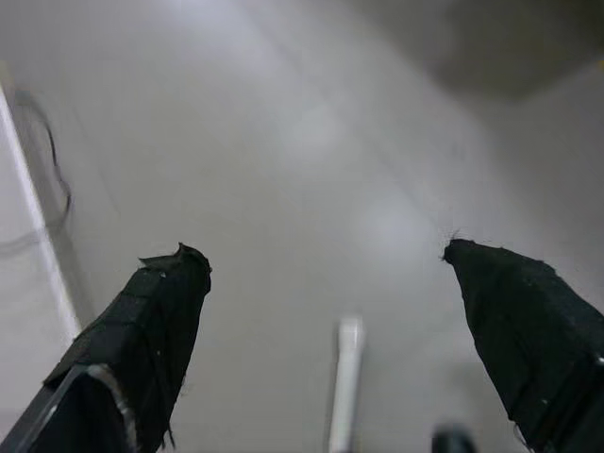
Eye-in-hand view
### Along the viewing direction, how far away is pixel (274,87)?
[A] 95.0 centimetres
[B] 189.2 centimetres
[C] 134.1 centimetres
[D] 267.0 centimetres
[A] 95.0 centimetres

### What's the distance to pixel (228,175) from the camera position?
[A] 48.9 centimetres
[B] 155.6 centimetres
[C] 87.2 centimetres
[C] 87.2 centimetres

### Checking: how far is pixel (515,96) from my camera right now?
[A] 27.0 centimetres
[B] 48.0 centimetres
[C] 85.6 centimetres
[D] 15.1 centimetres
[C] 85.6 centimetres

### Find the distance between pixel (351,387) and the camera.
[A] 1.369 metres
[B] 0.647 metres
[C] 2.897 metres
[B] 0.647 metres

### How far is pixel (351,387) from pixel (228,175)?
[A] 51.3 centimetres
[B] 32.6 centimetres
[A] 51.3 centimetres

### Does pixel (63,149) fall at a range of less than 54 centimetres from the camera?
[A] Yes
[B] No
[B] No

